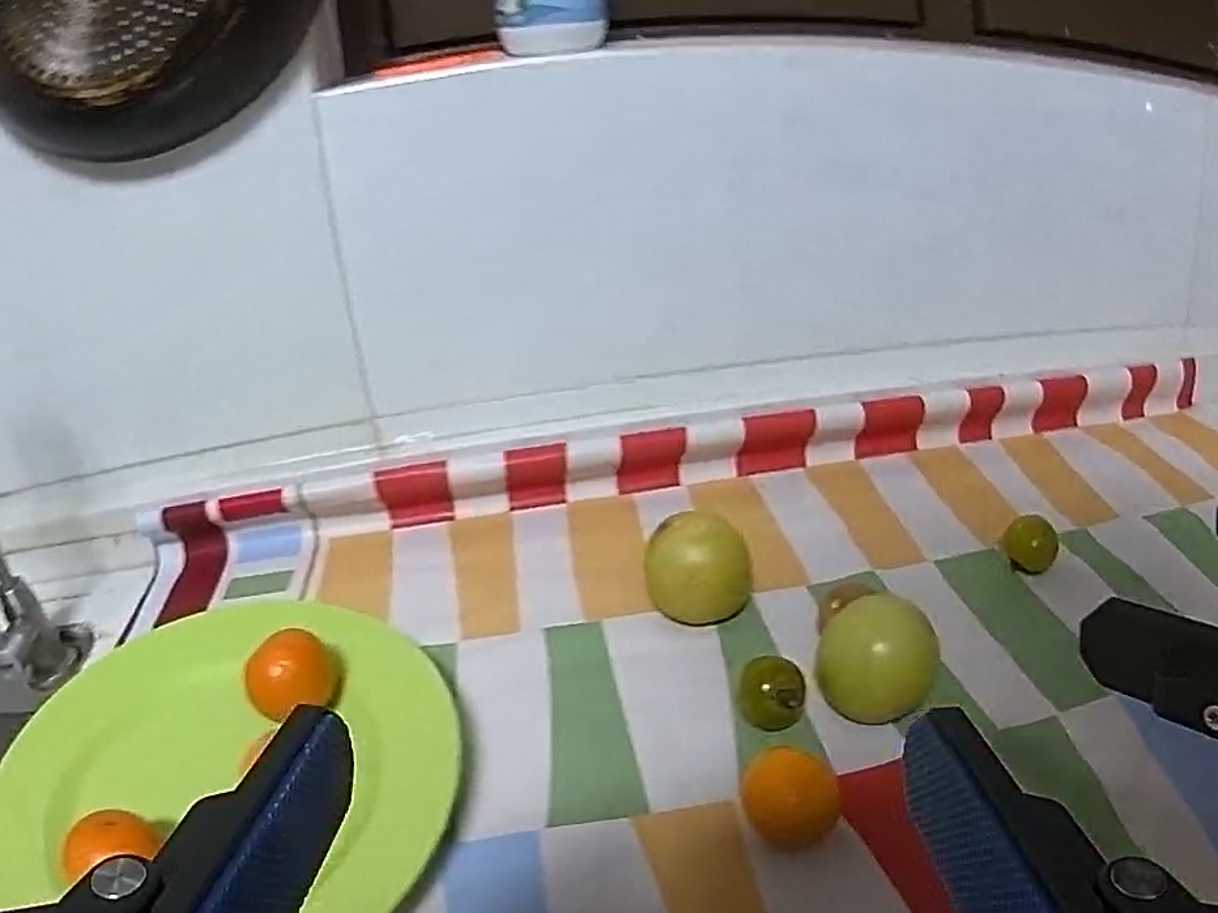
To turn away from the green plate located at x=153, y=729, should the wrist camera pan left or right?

right

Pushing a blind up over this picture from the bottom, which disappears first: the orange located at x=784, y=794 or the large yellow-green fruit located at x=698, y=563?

the orange

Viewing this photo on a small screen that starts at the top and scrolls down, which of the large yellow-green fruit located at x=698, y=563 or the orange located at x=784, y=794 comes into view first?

the large yellow-green fruit

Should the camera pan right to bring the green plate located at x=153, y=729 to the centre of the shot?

no

